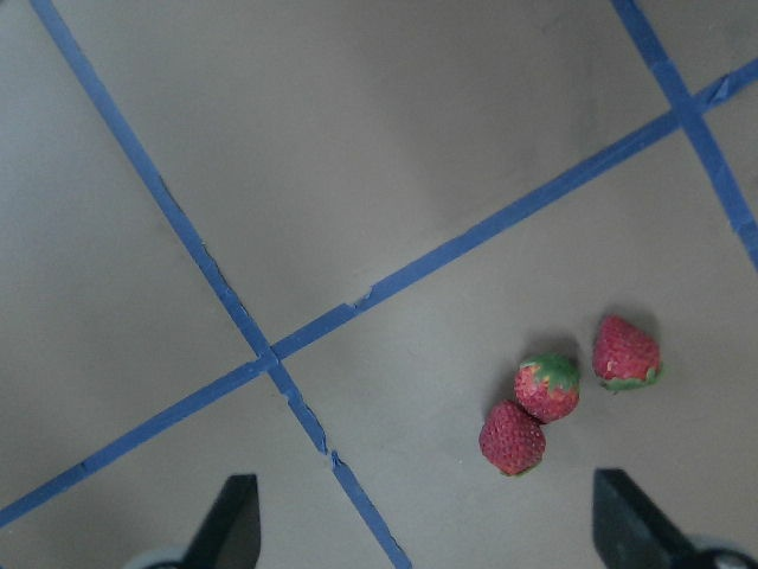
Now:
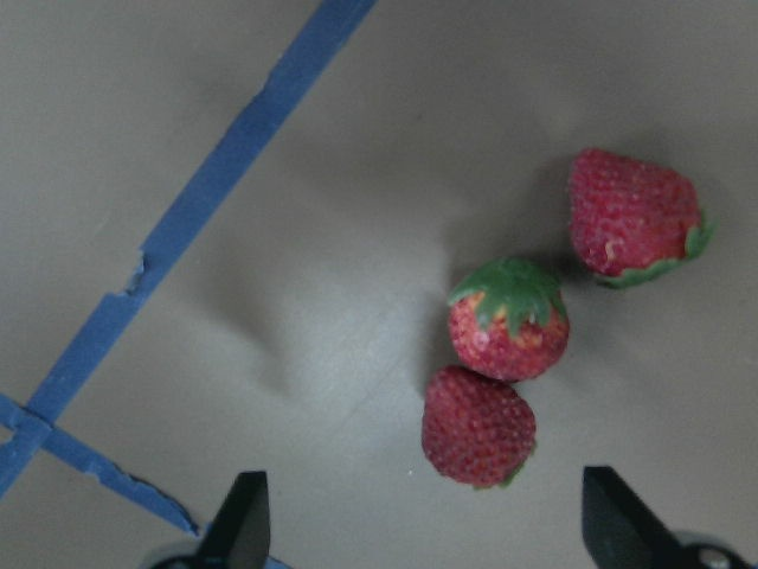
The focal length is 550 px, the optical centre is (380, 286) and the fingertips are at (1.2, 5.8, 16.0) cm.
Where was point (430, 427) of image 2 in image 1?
[489, 427]
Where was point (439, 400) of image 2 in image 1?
[499, 413]
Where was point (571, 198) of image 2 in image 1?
[598, 336]
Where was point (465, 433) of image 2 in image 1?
[508, 435]
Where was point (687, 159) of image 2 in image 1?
[663, 336]
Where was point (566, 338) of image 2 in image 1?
[576, 403]
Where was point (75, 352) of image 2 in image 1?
[312, 326]
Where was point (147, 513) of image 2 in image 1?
[303, 432]
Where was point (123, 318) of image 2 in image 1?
[346, 318]
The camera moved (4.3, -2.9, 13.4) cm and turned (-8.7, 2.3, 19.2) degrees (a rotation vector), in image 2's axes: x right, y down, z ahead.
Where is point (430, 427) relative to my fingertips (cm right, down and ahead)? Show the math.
In image 1: (489, 427)
Lens distortion: small
With the camera's turn undone = (489, 427) rotated by (8.7, -2.3, -19.2) degrees = (490, 303)
Disparity in y = 303 − 427 = -124 px
Pixels from centre = 303 − 286 = 17 px
Depth = (focal length × move down − pixels from centre × move ahead) / disparity = (550 × (-2.9) − 17 × 13.4) / (-124) = (-1595 − 227.8) / (-124) = -1822.8 / (-124) = 14.7 cm
Right of the camera = (x − centre x) × depth / focal length = (430 − 380) × 14.7 / 550 = 1.3 cm
Down from the camera = (y − centre y) × depth / focal length = (427 − 286) × 14.7 / 550 = 3.8 cm
From the fingertips = (right, down, depth) − fingertips = (1.3, 3.8, 14.7) − (1.2, 5.8, 16.0) = (0.1, -2.0, -1.3) cm
Between the fingers? no
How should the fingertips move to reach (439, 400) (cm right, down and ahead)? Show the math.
In image 1: (499, 413)
Lens distortion: small
With the camera's turn undone = (499, 413) rotated by (8.7, -2.3, -19.2) degrees = (495, 287)
Disparity in y = 287 − 400 = -113 px
Pixels from centre = 287 − 286 = 1 px
Depth = (focal length × move down − pixels from centre × move ahead) / disparity = (550 × (-2.9) − 1 × 13.4) / (-113) = (-1595 − 13.4) / (-113) = -1608.4 / (-113) = 14.2 cm
Right of the camera = (x − centre x) × depth / focal length = (439 − 380) × 14.2 / 550 = 1.5 cm
Down from the camera = (y − centre y) × depth / focal length = (400 − 286) × 14.2 / 550 = 2.9 cm
From the fingertips = (right, down, depth) − fingertips = (1.5, 2.9, 14.2) − (1.2, 5.8, 16.0) = (0.3, -2.9, -1.8) cm
Between the fingers? no
